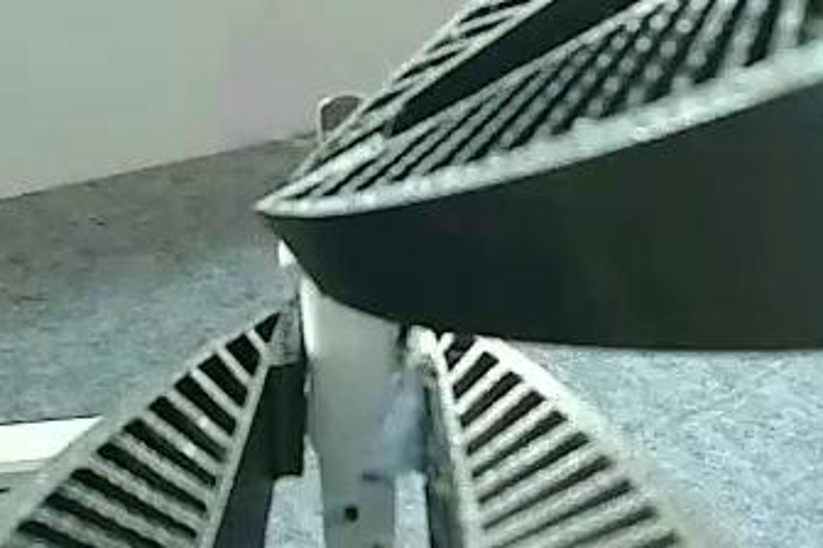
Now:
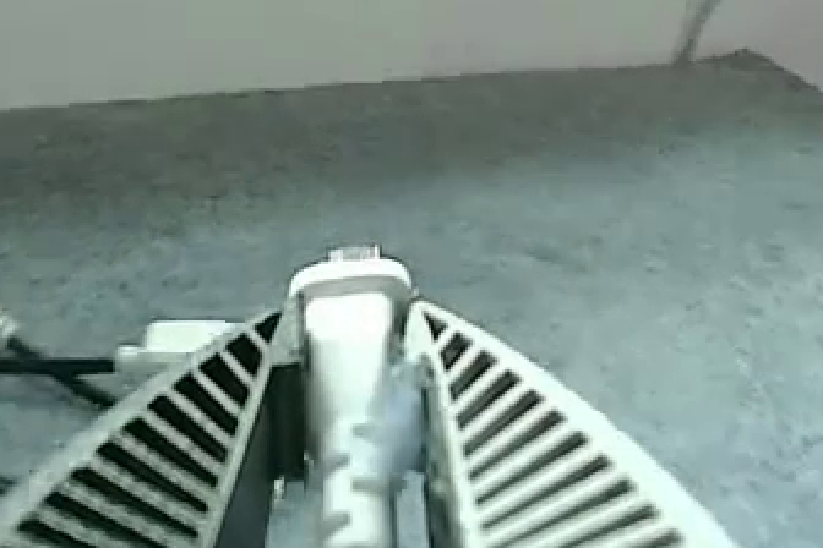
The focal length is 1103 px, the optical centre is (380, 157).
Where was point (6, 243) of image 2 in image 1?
out of view
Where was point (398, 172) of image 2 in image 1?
[214, 246]
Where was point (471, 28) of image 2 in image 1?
[279, 92]
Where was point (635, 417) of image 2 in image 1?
hidden
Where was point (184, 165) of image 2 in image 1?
out of view
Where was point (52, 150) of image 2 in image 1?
out of view
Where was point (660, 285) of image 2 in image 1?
hidden
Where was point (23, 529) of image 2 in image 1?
on the gripper
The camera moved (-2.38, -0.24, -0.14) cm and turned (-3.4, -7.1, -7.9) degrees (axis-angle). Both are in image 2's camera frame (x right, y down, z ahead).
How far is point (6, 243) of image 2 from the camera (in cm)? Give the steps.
Same point in image 1: out of view, so can't triangulate
Depth ~ 39.3 cm
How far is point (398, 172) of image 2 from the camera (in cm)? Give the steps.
Same point in image 1: (214, 246)
Lens distortion: small
Corrected for the turn = (214, 246) rotated by (3.4, 7.1, 7.9) degrees = (346, 166)
Disparity in x = 346 - 398 = -52 px
Pixels from centre = 346 - 380 = -34 px
Depth = (focal length * move right - pixels from centre * move ahead) / disparity = (1103 * (-2.38) - (-34) * (-0.14)) / (-52) = (-2625.14 - 4.76) / (-52) = -2629.9 / (-52) = 50.6 cm
